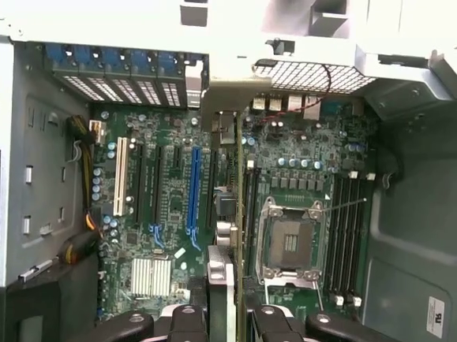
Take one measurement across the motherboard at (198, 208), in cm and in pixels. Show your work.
Real size ≈ 31.0 cm
Endpoints: (95, 208), (368, 208)
Size in the image = 368 − 95 = 273 px
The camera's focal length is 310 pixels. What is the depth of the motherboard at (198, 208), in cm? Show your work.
Depth = focal length × real size / size in the image = 310 × 31.0 / 273 = 35.2 cm
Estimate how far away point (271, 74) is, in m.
0.269
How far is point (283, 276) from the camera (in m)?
0.353
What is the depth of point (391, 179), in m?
0.330
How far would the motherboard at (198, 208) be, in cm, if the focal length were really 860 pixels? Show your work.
Depth = focal length × real size / size in the image = 860 × 31.0 / 273 = 97.7 cm
